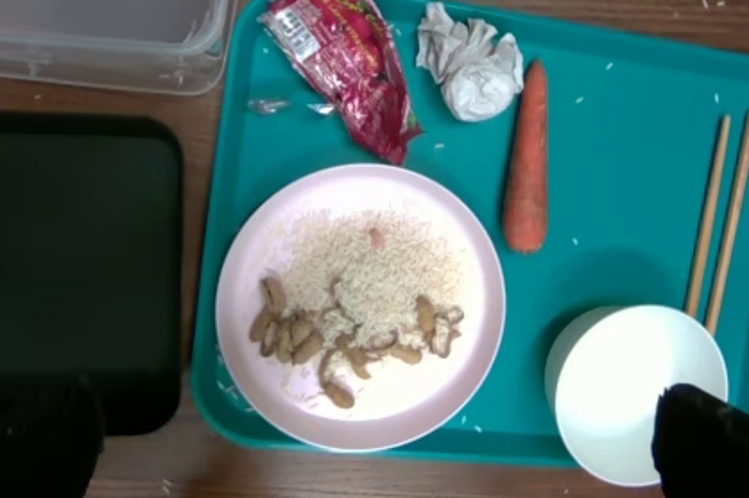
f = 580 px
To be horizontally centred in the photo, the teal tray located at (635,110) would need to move left.
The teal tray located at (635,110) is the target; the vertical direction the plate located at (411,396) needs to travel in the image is up.
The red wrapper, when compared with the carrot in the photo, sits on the left.
